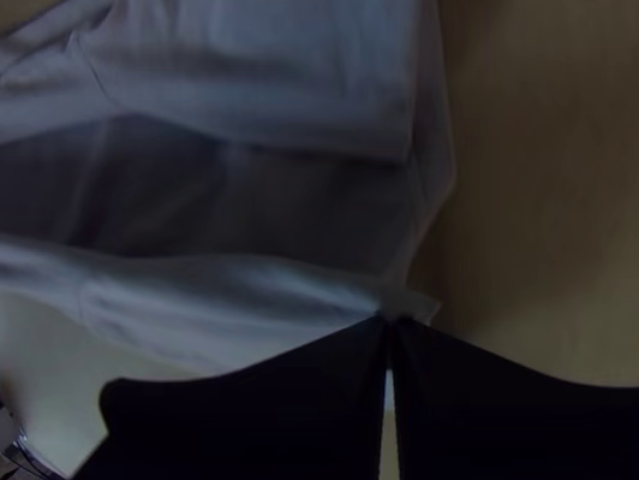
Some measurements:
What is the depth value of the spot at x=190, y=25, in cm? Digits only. 17.2
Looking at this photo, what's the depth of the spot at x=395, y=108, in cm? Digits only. 15.9
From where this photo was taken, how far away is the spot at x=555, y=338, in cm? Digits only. 19.6
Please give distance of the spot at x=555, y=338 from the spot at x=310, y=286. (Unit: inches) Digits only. 5.6
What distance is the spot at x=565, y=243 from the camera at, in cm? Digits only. 18.1
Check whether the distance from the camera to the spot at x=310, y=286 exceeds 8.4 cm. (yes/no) yes
